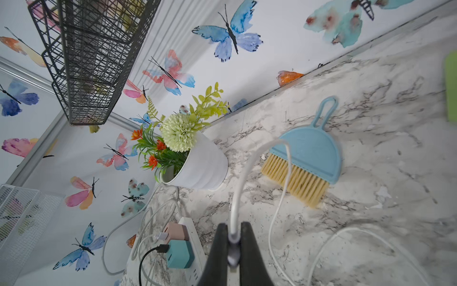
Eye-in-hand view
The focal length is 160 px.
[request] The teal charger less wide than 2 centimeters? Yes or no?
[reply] no
